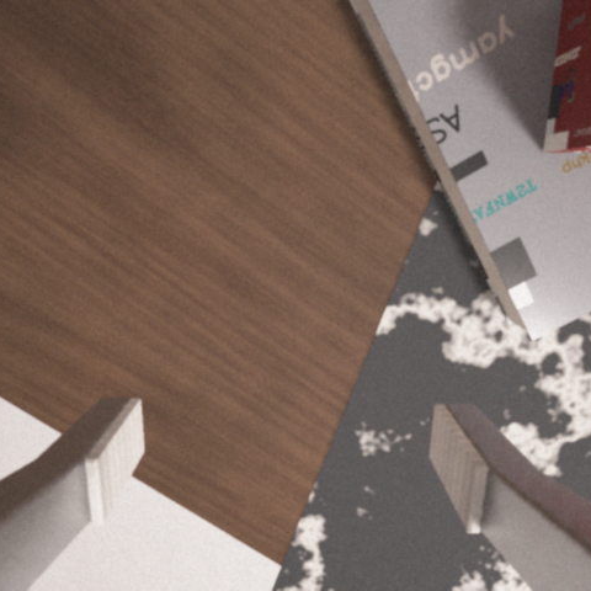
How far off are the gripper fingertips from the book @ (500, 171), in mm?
169
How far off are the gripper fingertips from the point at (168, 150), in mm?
182
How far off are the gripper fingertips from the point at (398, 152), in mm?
177
